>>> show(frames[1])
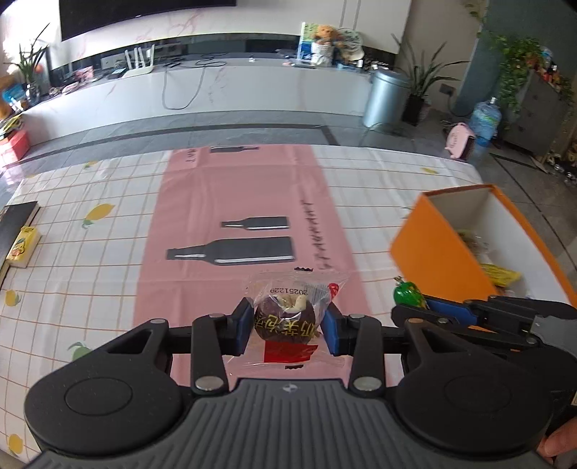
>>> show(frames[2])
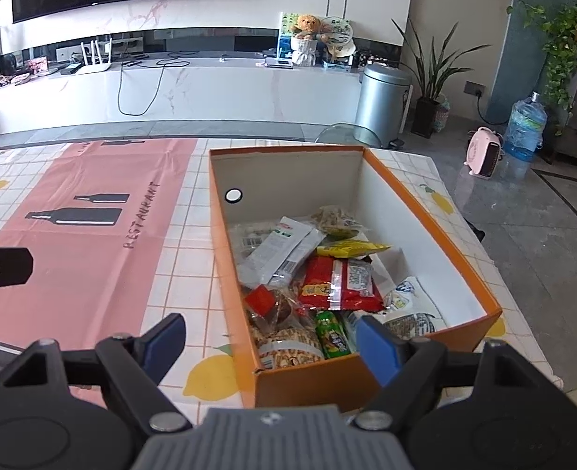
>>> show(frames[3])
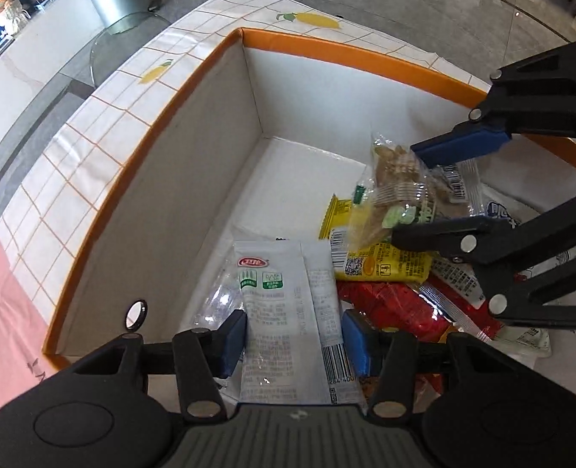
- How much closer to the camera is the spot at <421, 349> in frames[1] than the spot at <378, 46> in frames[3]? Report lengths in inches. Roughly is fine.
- 8in
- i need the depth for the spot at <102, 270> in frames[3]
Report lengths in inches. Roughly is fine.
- 5in
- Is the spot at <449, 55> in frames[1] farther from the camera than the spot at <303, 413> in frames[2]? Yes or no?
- Yes
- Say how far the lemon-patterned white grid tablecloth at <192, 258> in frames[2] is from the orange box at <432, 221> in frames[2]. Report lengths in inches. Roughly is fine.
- 11in
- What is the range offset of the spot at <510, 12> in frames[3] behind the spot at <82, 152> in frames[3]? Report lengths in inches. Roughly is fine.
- 30in
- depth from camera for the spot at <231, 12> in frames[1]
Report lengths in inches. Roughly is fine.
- 48in
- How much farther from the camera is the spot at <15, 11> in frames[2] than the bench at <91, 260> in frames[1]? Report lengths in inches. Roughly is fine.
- 38in
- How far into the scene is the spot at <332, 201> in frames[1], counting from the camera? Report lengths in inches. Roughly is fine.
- 18in
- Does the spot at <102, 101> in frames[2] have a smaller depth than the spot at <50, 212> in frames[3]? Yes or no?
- No
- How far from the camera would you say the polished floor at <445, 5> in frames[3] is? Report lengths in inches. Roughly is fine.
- 40in
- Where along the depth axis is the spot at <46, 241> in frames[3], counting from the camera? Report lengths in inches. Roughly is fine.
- 10in
